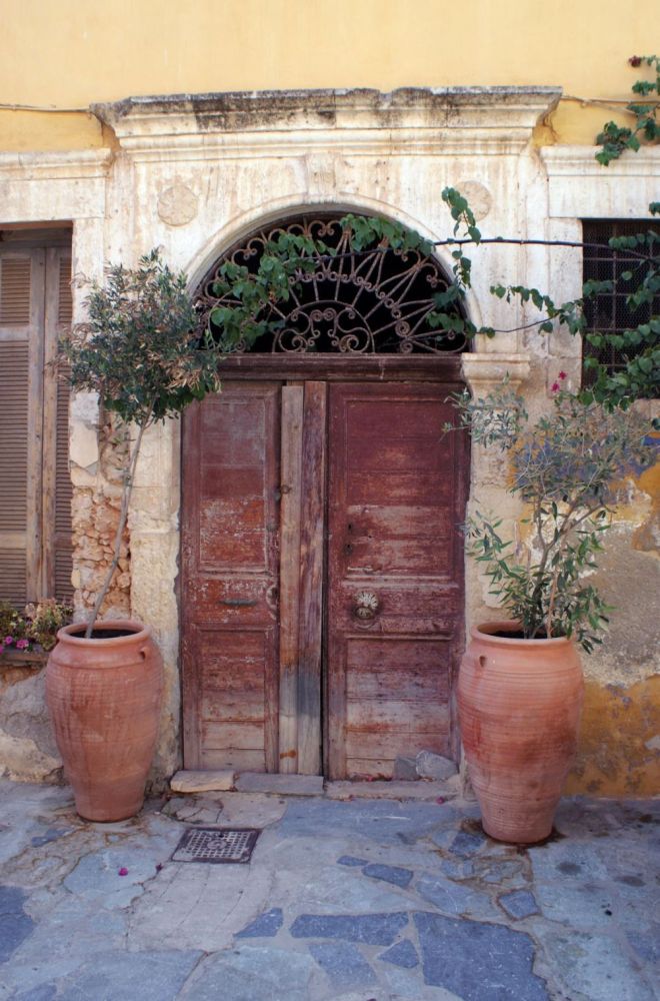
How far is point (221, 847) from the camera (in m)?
3.83
